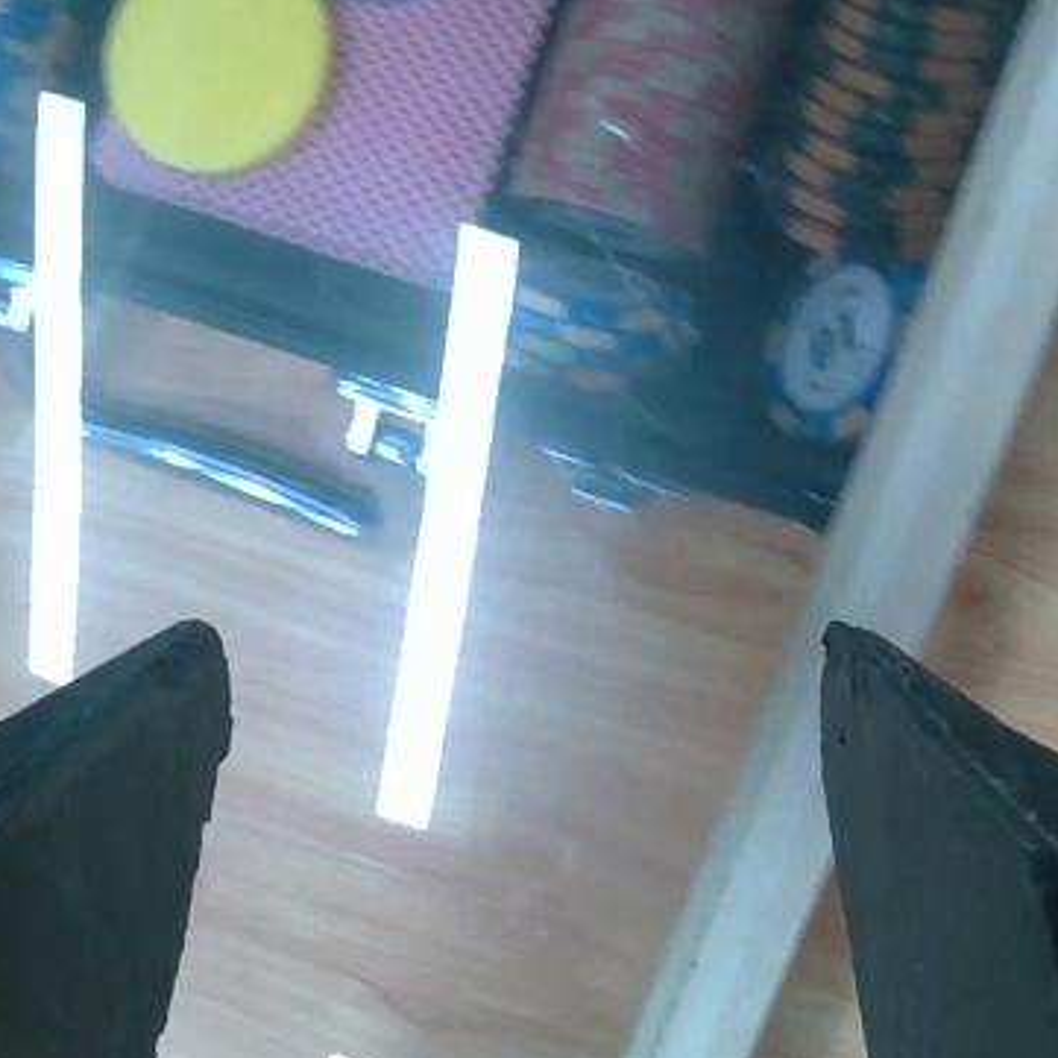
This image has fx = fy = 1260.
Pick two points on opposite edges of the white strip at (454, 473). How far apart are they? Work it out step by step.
True size ≈ 12.8 cm
Edge pixels: (402, 823), (491, 232)
Size in the image = sqrt((491 - 402)^2 + (823 - 232)^2) = 598 px
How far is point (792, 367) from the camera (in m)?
0.226
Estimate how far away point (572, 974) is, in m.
0.266
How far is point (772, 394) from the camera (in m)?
0.226
